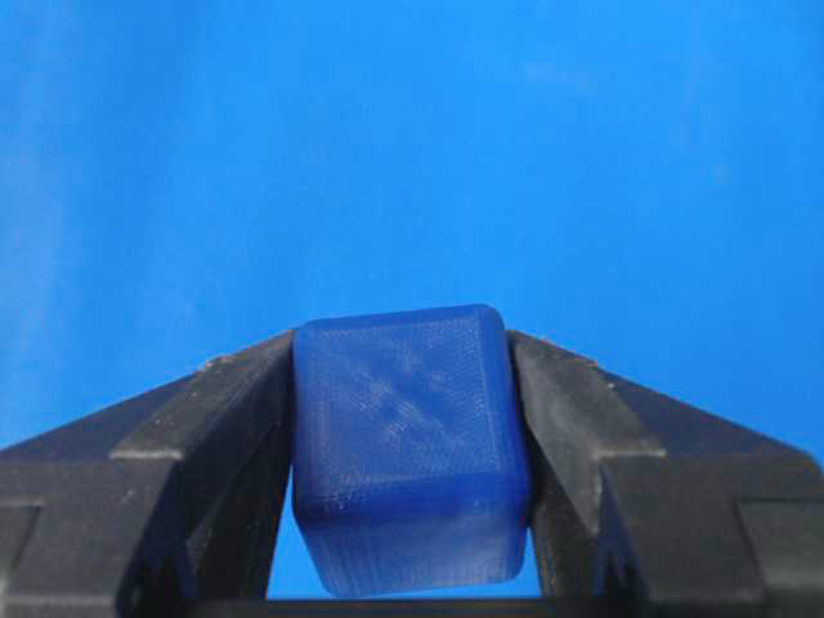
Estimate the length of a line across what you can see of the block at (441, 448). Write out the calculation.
Real size ≈ 3.6 cm
Edges: (292, 463), (524, 440)
Apparent size = √((524 − 292)² + (463 − 440)²) = 233 px
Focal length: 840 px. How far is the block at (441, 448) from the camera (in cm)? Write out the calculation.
Distance = focal length × real size ÷ apparent size = 840 × 3.6 ÷ 233 = 13.0 cm
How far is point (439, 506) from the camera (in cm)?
12.6
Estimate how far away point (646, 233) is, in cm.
30.3
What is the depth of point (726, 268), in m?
0.303
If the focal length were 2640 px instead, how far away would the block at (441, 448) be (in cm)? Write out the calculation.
Distance = focal length × real size ÷ apparent size = 2640 × 3.6 ÷ 233 = 40.8 cm
